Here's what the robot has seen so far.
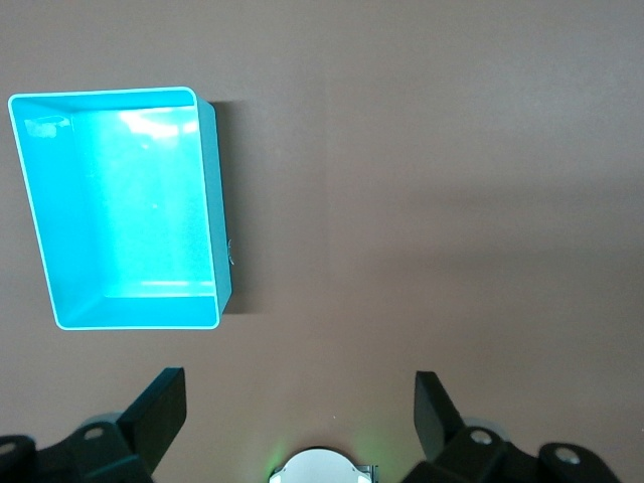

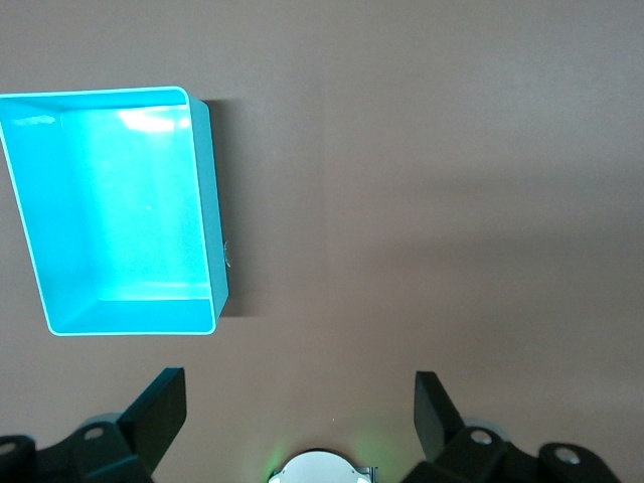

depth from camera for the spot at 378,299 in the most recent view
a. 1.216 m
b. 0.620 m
b.
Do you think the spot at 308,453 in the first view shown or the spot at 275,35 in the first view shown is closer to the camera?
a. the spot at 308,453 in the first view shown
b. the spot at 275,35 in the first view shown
b.
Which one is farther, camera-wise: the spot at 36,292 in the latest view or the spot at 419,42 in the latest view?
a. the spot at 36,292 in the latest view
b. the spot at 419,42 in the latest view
a.
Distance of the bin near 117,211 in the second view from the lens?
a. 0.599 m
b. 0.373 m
a.
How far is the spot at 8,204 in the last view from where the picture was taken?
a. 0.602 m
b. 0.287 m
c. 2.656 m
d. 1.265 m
a.
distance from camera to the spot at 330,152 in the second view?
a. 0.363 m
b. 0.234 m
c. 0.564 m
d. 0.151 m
c.
